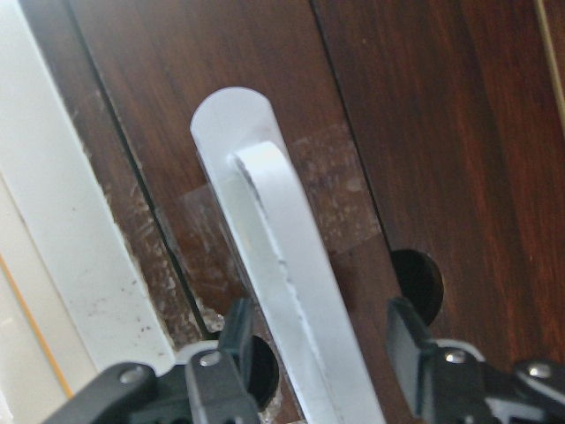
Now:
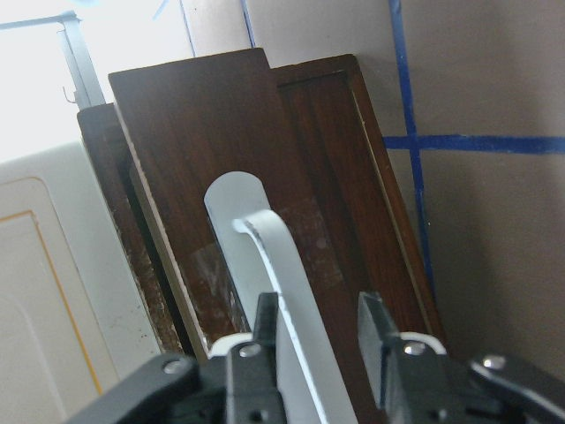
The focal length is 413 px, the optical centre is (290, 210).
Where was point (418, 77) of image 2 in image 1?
out of view
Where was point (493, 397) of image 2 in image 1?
on the gripper
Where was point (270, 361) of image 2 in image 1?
on the gripper
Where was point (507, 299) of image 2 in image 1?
out of view
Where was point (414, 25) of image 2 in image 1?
out of view
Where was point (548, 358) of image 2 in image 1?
out of view
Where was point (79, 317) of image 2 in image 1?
[33, 299]
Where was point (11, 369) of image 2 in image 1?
out of view
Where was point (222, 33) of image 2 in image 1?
out of view
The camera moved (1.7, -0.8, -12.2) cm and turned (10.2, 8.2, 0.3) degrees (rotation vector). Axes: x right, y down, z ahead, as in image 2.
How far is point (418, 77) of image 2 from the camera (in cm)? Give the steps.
Same point in image 1: out of view, so can't triangulate
Depth by eye ~ 27.0 cm
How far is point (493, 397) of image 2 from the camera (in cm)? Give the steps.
Same point in image 1: it moves with the camera, so can't triangulate
Depth by eye ~ 9.7 cm
